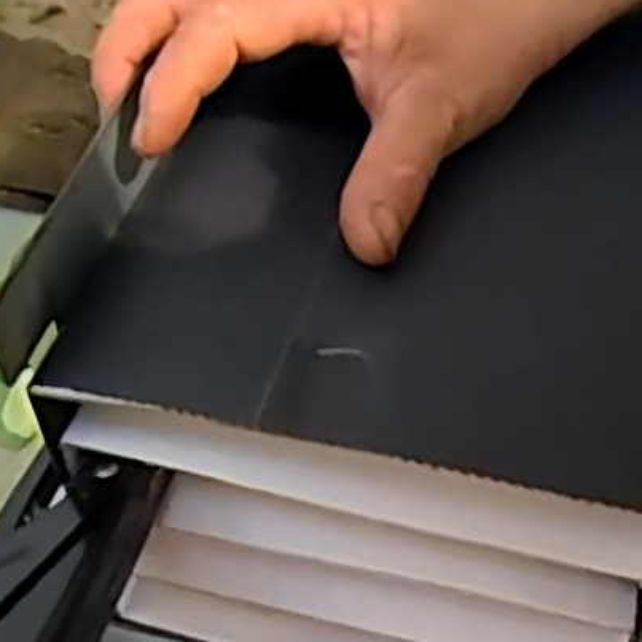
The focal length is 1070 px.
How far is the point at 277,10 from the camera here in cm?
29.5

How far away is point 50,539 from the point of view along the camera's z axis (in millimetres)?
267

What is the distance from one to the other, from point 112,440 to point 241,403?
0.047m

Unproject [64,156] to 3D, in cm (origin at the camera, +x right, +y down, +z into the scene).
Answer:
(-13.0, -8.3, 54.7)

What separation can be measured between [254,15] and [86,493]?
13.5cm

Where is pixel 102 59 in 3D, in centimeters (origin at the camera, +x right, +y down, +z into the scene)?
(-6.3, -7.5, 31.5)

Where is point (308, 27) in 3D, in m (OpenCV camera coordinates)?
(-0.004, -0.079, 0.300)

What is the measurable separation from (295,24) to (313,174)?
4.5 centimetres

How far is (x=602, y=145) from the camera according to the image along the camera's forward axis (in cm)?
33.3

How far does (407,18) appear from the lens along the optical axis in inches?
11.92

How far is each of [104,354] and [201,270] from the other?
0.125ft

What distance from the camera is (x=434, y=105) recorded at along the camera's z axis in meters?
0.307

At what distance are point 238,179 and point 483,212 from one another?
0.073m

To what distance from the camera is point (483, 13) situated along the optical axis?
0.314 meters

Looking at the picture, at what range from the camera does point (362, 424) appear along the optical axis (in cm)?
25.5

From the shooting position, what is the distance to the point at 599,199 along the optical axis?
31.7 centimetres

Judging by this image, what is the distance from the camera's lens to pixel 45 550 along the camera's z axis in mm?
264

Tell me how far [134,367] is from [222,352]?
0.023m
